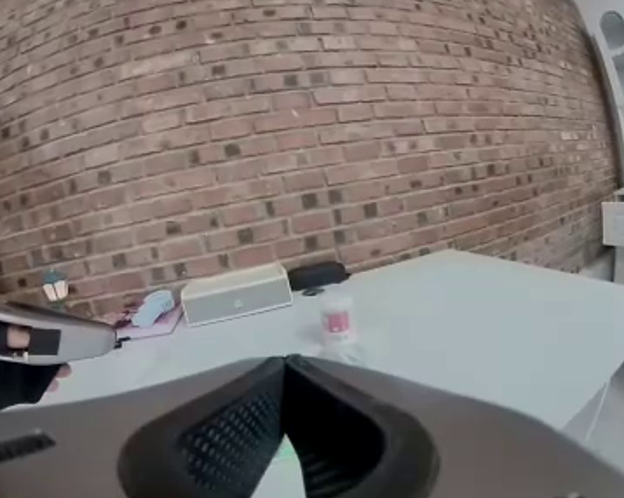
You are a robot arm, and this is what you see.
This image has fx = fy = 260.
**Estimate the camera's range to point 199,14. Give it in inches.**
Roughly 21.8 in from the viewpoint.

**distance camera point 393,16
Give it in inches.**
I'd say 27.5 in.

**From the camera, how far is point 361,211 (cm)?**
I'd say 75.9 cm.

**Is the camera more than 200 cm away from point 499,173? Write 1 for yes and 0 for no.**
0

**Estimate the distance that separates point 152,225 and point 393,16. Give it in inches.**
Close to 40.5 in.

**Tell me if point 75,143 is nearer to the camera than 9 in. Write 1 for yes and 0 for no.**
0

